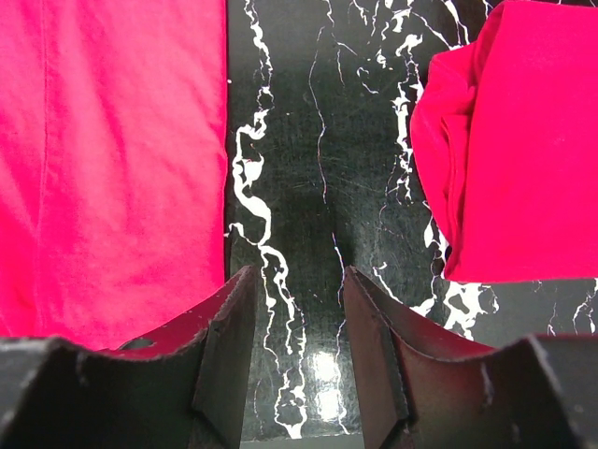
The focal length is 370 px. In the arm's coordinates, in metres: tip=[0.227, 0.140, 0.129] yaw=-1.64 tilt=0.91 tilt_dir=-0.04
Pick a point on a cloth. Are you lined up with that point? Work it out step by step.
Cloth: at (113, 93)
Going straight down, the gripper lands at: (307, 261)
Gap right in the picture ≈ -0.138 m
Gap up in the picture ≈ 0.125 m
Picture right, in the arm's axes = (cos(yaw), sin(yaw)) = (cos(-1.64), sin(-1.64)) = (-0.069, -0.998)
Picture up, in the arm's axes = (-sin(yaw), cos(yaw)) = (0.998, -0.069)
Move = gap right * picture right + gap up * picture up = -0.138 * (-0.069, -0.998) + 0.125 * (0.998, -0.069) = (0.134, 0.129) m
Goal = tip + move = (0.227, 0.140) + (0.134, 0.129) = (0.361, 0.269) m
Distance to move = sqrt(0.134^2 + 0.129^2) = 0.186 m
Lined up (within 0.02 m)? 0.186 >= 0.02, so no
